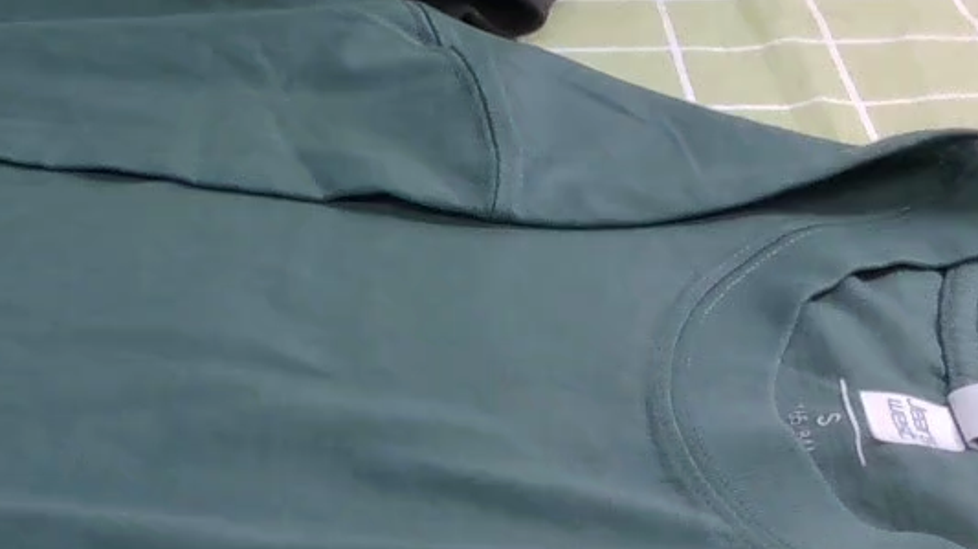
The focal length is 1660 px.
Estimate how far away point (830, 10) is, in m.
0.56
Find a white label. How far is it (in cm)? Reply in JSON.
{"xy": [907, 421], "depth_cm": 36.7}
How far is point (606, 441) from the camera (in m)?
0.36
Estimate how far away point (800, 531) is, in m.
0.34
